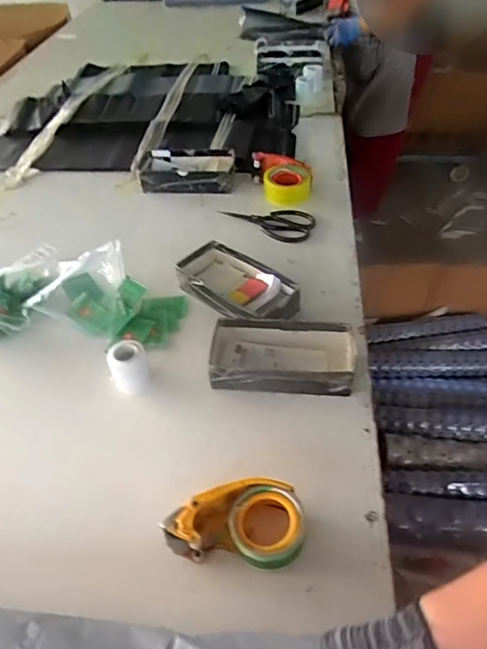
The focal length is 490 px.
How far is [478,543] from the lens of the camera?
1.013 meters

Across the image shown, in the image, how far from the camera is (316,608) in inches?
21.16

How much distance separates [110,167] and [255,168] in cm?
38.7

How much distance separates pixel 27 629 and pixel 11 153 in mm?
1349

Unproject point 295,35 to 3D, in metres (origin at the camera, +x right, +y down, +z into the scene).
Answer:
(0.231, -1.282, 2.187)

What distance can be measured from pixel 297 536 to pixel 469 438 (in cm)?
76.9

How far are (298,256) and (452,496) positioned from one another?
61.3 centimetres

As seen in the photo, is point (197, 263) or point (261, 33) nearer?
point (197, 263)

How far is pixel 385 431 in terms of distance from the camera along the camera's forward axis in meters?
1.168

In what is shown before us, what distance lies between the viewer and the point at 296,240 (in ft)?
3.494

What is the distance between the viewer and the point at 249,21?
87.78 inches

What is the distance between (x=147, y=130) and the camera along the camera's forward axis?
1538 millimetres

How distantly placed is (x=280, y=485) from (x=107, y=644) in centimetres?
23.7

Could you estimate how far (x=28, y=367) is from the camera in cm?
81.2

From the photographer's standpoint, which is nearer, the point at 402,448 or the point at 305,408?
the point at 305,408

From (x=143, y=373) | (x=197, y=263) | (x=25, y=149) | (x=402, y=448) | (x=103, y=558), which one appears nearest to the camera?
(x=103, y=558)

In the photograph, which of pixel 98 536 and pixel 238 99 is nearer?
pixel 98 536

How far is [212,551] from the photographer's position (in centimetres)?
58.2

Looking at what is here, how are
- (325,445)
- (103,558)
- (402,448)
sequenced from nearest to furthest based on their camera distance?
1. (103,558)
2. (325,445)
3. (402,448)

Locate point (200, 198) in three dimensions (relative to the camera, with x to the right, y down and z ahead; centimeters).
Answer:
(-10.3, -30.4, 118.9)

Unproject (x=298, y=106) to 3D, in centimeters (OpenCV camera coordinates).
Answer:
(18.6, -74.3, 167.7)

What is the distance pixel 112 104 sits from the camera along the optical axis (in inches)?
59.71

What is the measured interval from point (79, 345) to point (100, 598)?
407mm
